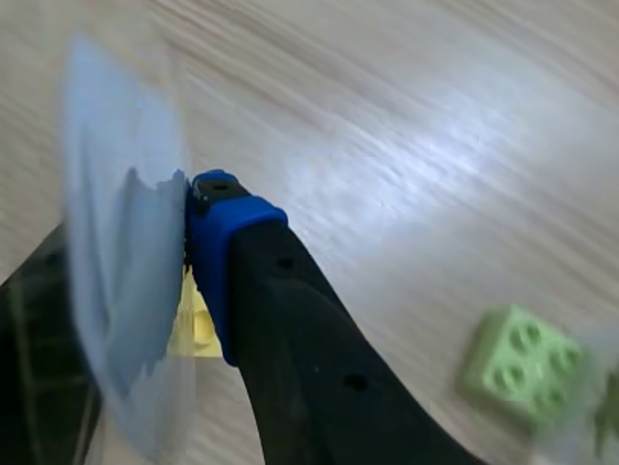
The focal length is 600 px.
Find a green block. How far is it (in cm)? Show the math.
Pixel: (525, 366)
Endpoints: (494, 408), (546, 322)
Size in pixels = √((546 - 494)² + (408 - 322)²) = 100 px
True size ≈ 4.0 cm
Depth = focal length × true size / size in pixels = 600 × 4.0 / 100 = 24.0 cm
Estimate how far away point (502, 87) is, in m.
0.27
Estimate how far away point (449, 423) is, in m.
0.23
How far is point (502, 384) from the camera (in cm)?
22.1
